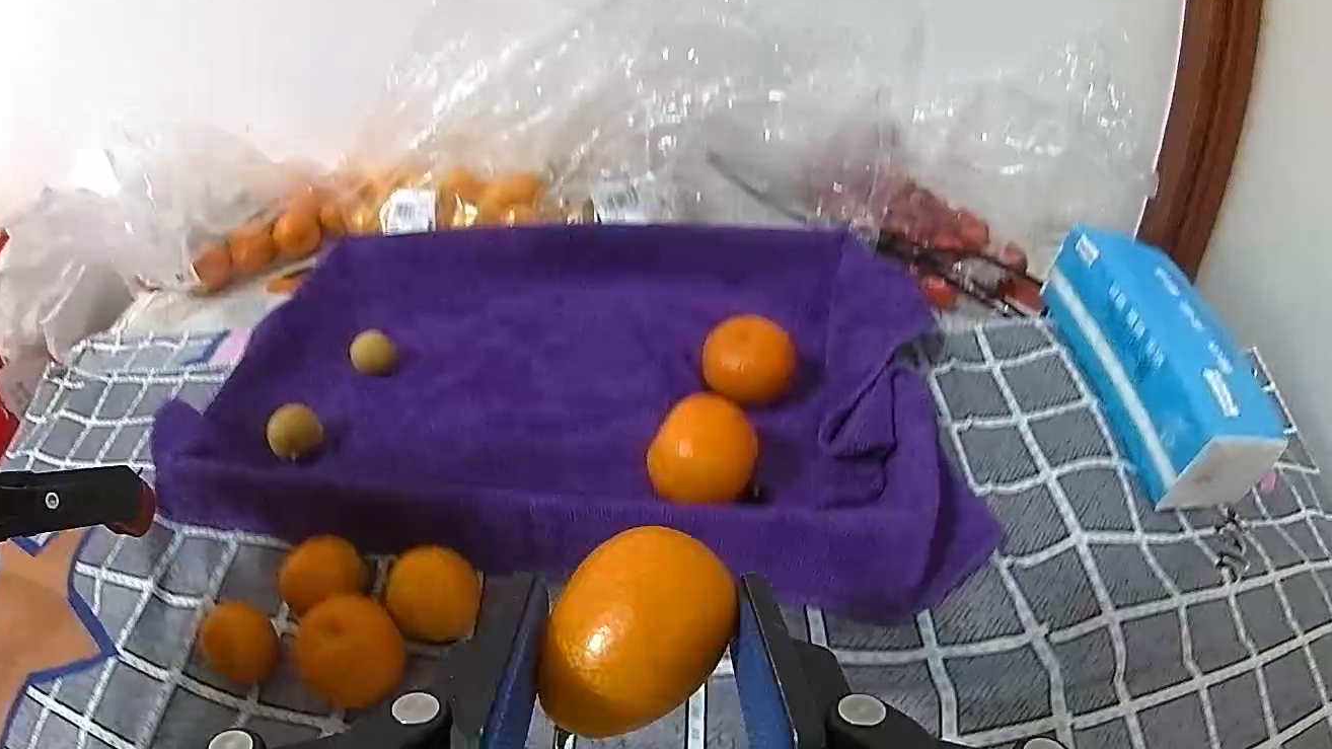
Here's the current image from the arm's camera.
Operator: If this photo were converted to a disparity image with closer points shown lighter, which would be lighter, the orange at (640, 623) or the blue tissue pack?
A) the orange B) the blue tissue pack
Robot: A
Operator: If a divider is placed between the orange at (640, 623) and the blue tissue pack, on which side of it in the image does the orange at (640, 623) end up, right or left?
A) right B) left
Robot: B
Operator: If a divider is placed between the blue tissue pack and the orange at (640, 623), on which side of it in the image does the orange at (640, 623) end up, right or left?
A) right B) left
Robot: B
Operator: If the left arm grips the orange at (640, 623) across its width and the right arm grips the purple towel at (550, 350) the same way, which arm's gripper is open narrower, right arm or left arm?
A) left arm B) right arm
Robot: A
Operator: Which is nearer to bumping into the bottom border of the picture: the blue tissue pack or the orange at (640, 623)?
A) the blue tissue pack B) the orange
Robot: B
